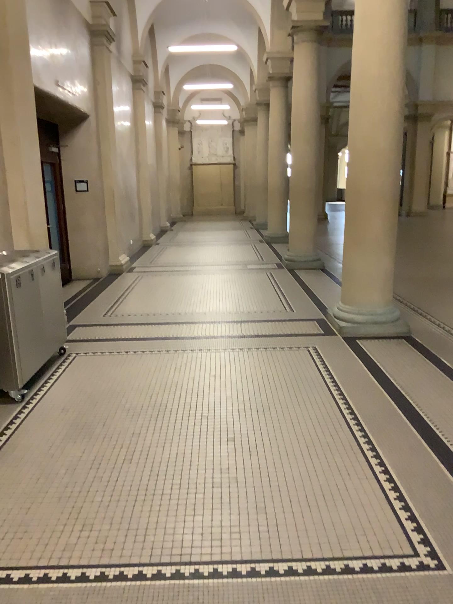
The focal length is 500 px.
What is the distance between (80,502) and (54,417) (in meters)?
1.04

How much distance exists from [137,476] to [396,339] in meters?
3.12

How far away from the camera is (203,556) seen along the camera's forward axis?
85.2 inches

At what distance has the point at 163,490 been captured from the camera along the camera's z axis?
2.64 m

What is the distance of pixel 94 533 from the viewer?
2.33 meters

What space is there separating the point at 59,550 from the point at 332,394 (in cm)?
220

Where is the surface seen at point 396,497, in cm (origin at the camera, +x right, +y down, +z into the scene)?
(86, 102, 252)

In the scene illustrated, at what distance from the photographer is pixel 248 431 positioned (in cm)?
323

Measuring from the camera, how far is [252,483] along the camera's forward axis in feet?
8.80

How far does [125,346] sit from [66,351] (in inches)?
21.8

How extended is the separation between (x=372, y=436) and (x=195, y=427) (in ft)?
3.71

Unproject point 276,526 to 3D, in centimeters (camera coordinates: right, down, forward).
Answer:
(24, 108, 235)

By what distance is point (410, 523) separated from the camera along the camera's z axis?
234cm

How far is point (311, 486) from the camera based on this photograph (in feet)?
8.67

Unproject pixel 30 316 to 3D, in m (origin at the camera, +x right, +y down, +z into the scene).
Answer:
(-1.53, 0.16, 3.94)

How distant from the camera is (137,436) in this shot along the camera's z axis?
10.5ft

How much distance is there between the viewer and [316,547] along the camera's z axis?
7.24ft
